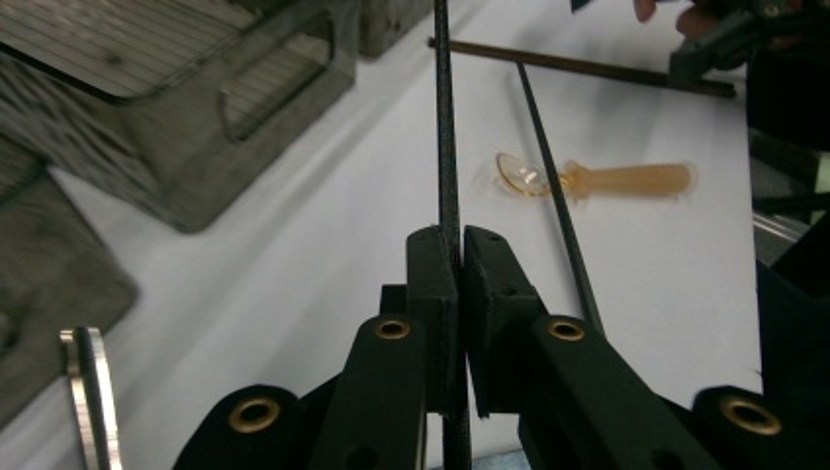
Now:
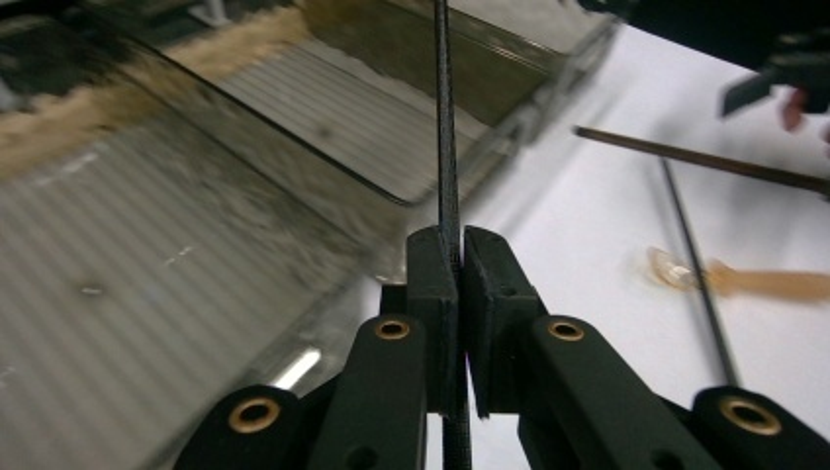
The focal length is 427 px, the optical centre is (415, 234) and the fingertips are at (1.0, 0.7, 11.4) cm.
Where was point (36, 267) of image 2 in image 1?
out of view
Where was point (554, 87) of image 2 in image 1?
out of view
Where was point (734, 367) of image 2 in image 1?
[587, 271]
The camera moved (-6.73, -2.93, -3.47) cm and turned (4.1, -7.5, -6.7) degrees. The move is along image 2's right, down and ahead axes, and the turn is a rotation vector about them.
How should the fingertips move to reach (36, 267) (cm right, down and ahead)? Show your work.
Match in image 1: out of view, so can't triangulate
Depth by eye ≈ 23.0 cm
Right of the camera ≈ -20.7 cm
Down from the camera ≈ 1.8 cm
Offset = (right, down, depth) - fingertips = (-20.7, 1.8, 23.0) - (1.0, 0.7, 11.4) = (-21.7, 1.1, 11.6) cm
Between the fingers? no
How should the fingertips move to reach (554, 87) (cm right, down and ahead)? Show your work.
Match in image 1: out of view, so can't triangulate
Depth by eye ≈ 30.2 cm
Right of the camera ≈ 10.0 cm
Down from the camera ≈ -10.5 cm
Offset = (right, down, depth) - fingertips = (10.0, -10.5, 30.2) - (1.0, 0.7, 11.4) = (9.0, -11.2, 18.8) cm
Between the fingers? no
